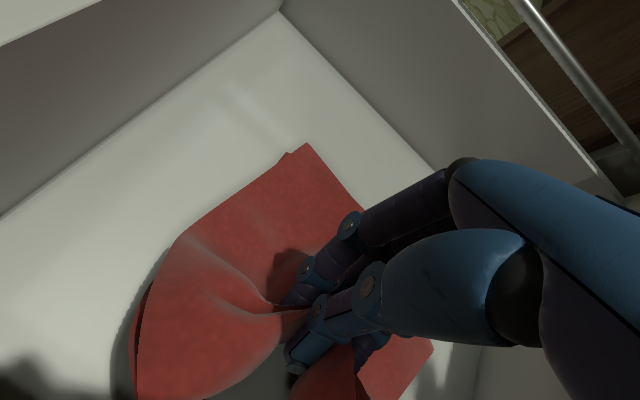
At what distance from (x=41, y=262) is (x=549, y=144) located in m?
0.35

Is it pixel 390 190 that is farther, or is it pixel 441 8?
pixel 390 190

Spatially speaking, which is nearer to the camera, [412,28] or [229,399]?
[229,399]

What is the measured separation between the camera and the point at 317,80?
0.32 meters

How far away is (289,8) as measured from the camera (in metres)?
0.32

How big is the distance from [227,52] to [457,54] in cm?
17.5

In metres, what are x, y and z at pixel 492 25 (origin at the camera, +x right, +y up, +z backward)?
(0.706, 0.714, -1.515)

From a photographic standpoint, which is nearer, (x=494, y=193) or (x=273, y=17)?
(x=494, y=193)

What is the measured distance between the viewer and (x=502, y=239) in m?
0.08

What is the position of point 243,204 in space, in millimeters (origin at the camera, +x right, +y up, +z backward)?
(-48, -3, -234)

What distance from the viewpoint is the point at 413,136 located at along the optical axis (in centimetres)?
35.3

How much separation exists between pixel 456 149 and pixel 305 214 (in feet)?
0.55

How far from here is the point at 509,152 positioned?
320 mm

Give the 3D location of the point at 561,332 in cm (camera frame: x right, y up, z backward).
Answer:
(4.3, -2.4, -6.6)

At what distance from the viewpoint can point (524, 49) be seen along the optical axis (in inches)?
23.88

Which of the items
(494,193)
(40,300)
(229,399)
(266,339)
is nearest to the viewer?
(494,193)

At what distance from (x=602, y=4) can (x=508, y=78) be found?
1.226 feet

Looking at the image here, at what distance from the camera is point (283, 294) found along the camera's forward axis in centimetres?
20.3

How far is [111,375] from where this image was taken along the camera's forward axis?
175 mm

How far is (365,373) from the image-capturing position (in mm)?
232

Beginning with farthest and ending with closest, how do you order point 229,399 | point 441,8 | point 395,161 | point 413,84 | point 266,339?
point 395,161 > point 413,84 > point 441,8 > point 229,399 > point 266,339

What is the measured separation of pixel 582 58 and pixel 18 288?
56.9 cm

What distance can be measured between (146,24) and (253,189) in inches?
4.61
